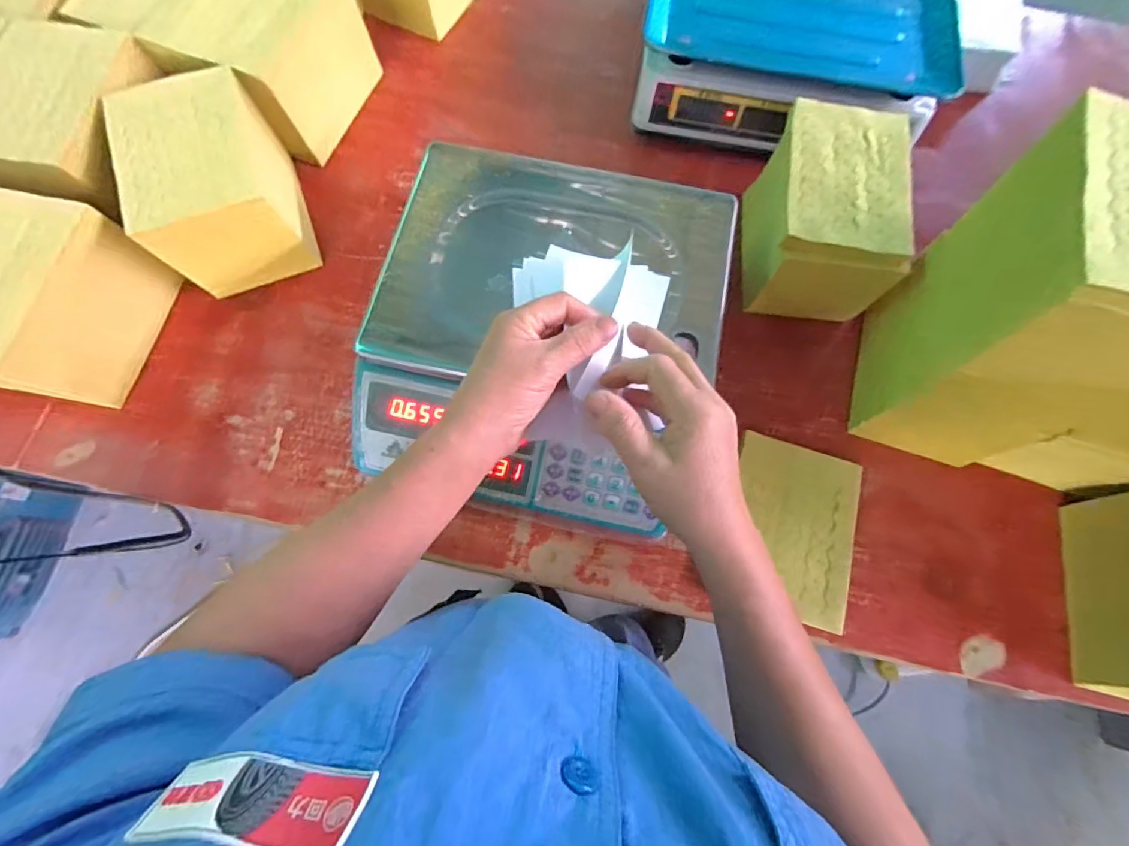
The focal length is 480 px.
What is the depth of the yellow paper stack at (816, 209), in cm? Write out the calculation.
Endpoints: (823, 101), (823, 320)
Actual span ≈ 22.1 cm
Span in the image = 320 − 101 = 219 px
Depth = focal length × actual span ÷ span in the image = 480 × 22.1 ÷ 219 = 48.4 cm
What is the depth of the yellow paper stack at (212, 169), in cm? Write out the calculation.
Endpoints: (173, 74), (237, 294)
Actual span ≈ 23.6 cm
Span in the image = √((237 − 173)² + (294 − 74)²) = 229 px
Depth = focal length × actual span ÷ span in the image = 480 × 23.6 ÷ 229 = 49.5 cm
